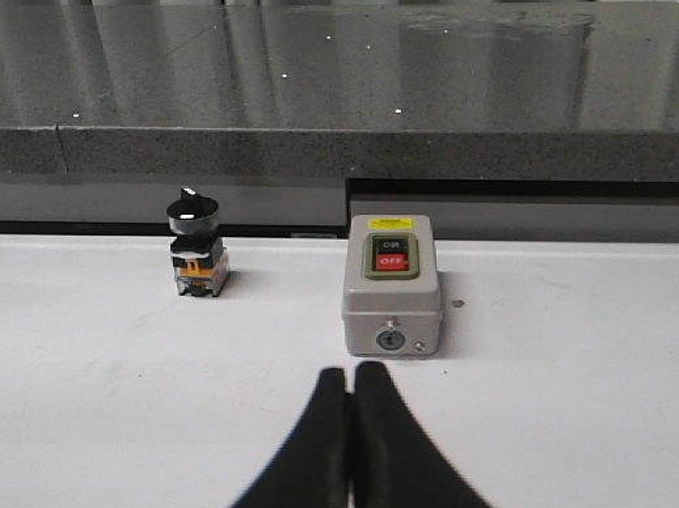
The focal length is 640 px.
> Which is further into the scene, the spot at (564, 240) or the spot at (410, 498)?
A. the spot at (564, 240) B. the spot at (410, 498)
A
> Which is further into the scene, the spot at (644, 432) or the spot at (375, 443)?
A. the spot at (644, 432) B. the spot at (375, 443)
A
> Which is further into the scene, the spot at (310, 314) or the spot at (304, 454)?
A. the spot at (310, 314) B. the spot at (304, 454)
A
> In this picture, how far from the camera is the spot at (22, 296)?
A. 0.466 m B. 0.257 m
A
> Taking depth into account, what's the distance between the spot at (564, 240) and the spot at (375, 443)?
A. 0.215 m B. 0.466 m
B
